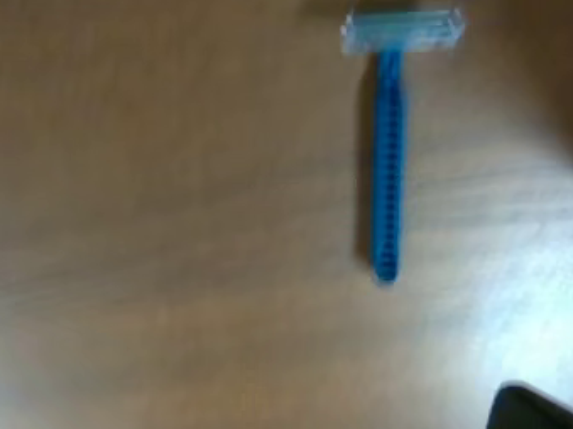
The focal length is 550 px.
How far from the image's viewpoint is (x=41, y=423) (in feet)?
0.847

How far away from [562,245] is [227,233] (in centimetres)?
15.8

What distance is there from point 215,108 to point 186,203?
4.2cm

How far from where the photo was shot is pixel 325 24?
8.71 inches

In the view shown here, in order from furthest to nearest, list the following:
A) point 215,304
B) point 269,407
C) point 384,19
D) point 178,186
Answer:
1. point 269,407
2. point 215,304
3. point 178,186
4. point 384,19

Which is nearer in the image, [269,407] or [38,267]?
[38,267]

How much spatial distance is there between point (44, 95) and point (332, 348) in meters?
0.174

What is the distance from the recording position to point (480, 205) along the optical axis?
258 millimetres

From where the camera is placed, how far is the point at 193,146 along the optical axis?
0.748 ft

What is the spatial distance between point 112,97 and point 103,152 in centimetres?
2.3

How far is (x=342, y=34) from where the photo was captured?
223 millimetres

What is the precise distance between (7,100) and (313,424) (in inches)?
8.33

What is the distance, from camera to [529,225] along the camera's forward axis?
0.265 m

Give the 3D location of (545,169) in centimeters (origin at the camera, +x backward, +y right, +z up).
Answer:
(-25.7, 11.5, 2.0)

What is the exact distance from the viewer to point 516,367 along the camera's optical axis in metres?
0.291

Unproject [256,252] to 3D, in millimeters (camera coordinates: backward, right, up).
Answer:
(-247, -14, -17)

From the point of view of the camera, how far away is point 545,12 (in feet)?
0.768

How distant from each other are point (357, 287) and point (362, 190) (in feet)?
0.157

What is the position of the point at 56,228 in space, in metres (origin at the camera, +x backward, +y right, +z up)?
(-0.229, -0.100, -0.006)

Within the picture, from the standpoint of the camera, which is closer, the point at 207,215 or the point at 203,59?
the point at 203,59

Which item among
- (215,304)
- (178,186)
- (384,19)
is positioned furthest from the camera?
(215,304)

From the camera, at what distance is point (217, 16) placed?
21.3cm
